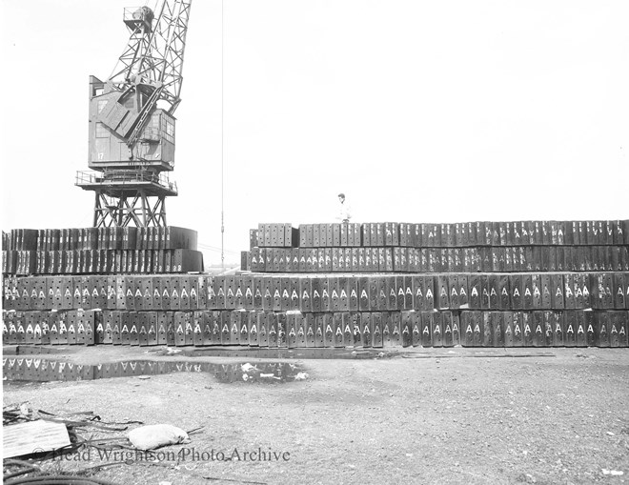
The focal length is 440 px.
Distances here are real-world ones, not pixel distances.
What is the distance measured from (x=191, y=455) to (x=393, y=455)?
110 inches

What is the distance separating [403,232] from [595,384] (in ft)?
28.2

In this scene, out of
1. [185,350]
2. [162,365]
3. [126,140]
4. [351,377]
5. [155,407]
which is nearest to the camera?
[155,407]

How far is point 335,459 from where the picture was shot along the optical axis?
234 inches

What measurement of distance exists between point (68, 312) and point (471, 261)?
15.7 m

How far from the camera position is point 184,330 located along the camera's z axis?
16.2m

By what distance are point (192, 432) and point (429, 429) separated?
3801 millimetres

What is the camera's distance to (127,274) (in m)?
18.0

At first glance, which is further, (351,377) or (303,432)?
(351,377)

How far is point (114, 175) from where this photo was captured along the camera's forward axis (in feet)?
99.3

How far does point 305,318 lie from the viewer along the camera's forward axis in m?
16.0

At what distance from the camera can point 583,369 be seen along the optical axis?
1177 cm

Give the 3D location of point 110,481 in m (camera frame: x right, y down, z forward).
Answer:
(-2.43, 2.84, 5.19)

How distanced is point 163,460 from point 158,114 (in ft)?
96.8

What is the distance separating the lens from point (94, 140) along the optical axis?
30.5 m

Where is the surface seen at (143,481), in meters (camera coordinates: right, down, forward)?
(-2.06, 2.88, 5.26)

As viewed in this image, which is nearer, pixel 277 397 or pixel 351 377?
pixel 277 397

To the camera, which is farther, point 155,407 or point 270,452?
point 155,407

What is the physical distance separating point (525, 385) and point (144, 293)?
13122 mm

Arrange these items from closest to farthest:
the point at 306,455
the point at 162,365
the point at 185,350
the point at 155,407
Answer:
the point at 306,455
the point at 155,407
the point at 162,365
the point at 185,350

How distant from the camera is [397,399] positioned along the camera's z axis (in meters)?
9.08

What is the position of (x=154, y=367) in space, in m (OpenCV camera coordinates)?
(-4.75, 3.71, 13.00)

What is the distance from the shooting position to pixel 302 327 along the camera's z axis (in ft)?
52.5
